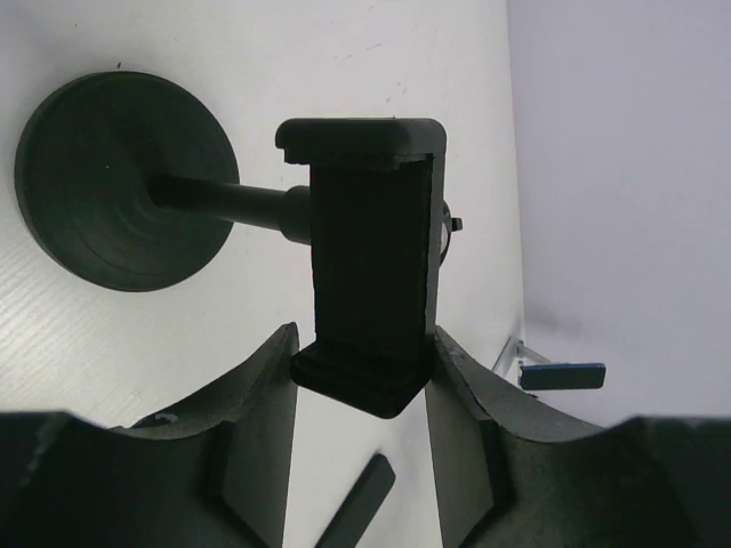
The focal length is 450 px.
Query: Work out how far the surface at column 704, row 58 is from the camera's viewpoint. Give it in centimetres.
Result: Estimated at 46.9 centimetres.
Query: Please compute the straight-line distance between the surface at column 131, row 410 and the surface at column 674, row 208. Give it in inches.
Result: They're about 26.2 inches apart.
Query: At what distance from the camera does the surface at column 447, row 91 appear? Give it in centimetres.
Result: Its depth is about 46.9 centimetres.
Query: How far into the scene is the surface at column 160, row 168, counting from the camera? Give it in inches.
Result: It's about 9.2 inches away.
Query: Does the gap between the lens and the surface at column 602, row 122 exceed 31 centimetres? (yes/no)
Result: yes
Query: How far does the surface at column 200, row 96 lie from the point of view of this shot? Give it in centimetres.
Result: It's 25.2 centimetres away.
